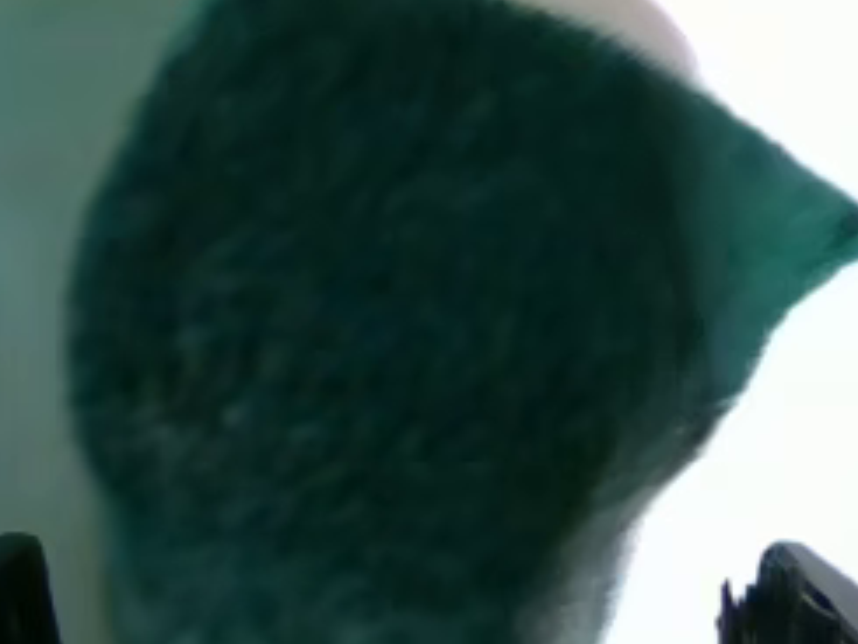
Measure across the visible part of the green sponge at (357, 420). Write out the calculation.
True size ≈ 6.4 cm
Opposite edges: (67, 294), (622, 535)
Size in pixels = √((622 - 67)² + (535 - 294)²) = 605 px
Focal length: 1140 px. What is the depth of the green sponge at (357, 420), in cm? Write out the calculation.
Distance from the camera = focal length × true size / size in pixels = 1140 × 6.4 / 605 = 12.1 cm
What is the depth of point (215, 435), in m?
0.113
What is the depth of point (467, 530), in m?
0.118
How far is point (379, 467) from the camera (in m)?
0.116
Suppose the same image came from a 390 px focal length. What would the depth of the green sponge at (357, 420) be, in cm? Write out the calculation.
Distance from the camera = focal length × true size / size in pixels = 390 × 6.4 / 605 = 4.1 cm
